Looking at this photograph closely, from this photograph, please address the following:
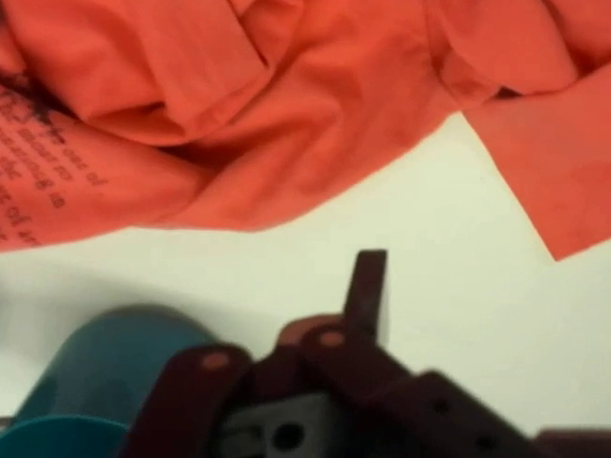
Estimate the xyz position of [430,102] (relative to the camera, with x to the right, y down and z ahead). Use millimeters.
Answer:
(53, -54, 283)

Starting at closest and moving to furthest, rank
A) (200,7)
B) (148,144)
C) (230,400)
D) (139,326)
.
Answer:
(230,400)
(200,7)
(148,144)
(139,326)

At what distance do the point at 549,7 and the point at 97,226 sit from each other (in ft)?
0.67

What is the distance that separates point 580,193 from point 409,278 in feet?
0.35

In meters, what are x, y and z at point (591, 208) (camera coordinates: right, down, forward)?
(0.127, -0.009, 0.291)

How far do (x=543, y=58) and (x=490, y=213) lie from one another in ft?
0.36

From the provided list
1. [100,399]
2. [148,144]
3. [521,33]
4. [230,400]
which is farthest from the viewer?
[100,399]

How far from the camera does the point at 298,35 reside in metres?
0.29

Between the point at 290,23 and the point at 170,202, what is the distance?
93 mm

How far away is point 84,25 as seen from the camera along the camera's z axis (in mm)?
277

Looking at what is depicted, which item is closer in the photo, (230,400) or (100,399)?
(230,400)

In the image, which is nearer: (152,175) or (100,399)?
(152,175)

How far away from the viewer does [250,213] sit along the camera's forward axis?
12.63 inches

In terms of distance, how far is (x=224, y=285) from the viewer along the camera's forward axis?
387mm

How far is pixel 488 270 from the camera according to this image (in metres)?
0.35

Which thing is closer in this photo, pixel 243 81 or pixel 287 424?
pixel 287 424

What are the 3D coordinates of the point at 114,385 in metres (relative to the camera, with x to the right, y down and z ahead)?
(-0.091, 0.076, 0.361)

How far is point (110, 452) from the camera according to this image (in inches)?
17.68

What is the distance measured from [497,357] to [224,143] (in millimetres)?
194

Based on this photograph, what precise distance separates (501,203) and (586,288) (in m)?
0.07

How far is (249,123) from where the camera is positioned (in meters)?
0.30

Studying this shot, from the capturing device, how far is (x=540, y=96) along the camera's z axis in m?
0.25

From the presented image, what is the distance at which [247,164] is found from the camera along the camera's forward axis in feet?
1.01
